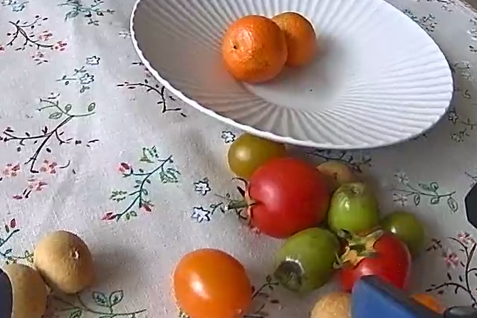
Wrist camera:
Input: Which direction should the large orange at pixel column 255, row 51 be pushed, away from the camera or toward the camera, so it ends up the same distance from the lens as the smaller orange tomato at pixel column 211, row 282?
Output: Toward the camera.
Input: If this shot were displayed unmirrored, unlike a selfie preview, is the smaller orange tomato at pixel column 211, row 282 on the right or left of the red tomato at pixel column 287, row 193?
Output: Left.
Input: Suppose the image is mirrored top-to-bottom; is the red tomato at pixel column 287, row 193 then positioned lower in it than the green fruit at pixel column 306, row 257?
Output: Yes.
Input: In standard image pixel coordinates, would the check x(the green fruit at pixel column 306, row 257) > x(the smaller orange tomato at pixel column 211, row 282) pass?
Output: Yes.
Input: With x growing to the right, is centre_x minus the white ribbed plate at pixel column 377, row 80's x greater than zero?
Output: No.
